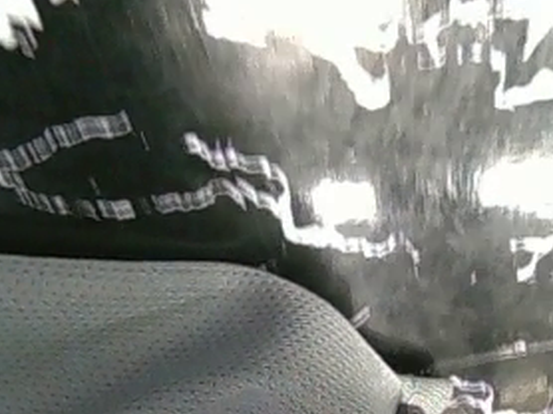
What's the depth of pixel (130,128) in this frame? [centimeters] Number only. 10.9
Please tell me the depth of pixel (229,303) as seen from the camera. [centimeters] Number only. 12.6
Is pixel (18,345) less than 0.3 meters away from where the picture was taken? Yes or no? yes
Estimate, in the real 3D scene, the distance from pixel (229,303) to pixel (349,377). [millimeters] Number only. 24
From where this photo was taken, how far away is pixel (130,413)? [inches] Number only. 5.1
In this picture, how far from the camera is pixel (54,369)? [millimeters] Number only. 124
